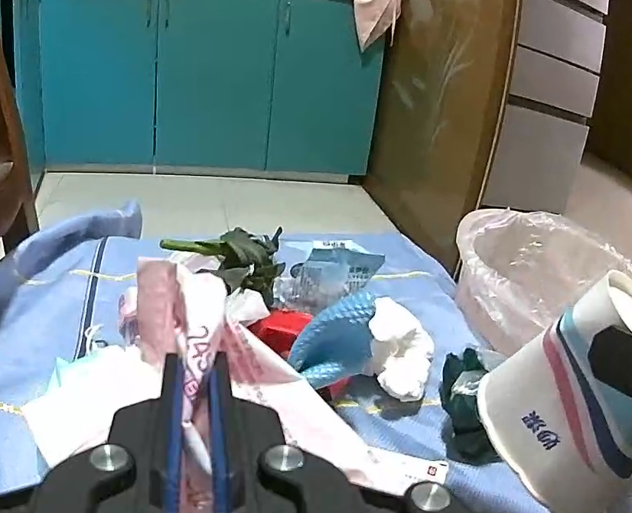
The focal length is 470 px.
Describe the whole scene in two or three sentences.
A blue cloth is spread out in front of you with assorted rubbish on it, including crumpled white tissue, wilted green leaves, plastic packaging and a pink and white wrapper between your gripper's jaws. On the right are a white paper cup with coloured stripes and a bin lined with a clear plastic bag. Teal cabinet doors, a pale tiled floor and a brown panel are visible in the background.
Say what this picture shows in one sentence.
Your gripper is holding a pink and white wrapper above a pile of mixed litter on a blue cloth, with a paper cup and a plastic-lined bin to the right.
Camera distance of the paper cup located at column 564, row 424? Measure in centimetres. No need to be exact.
About 15 cm from the camera.
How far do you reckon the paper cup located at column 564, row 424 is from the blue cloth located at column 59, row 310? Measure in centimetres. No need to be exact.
I get 34 cm.
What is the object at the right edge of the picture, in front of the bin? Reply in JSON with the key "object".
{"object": "paper cup"}
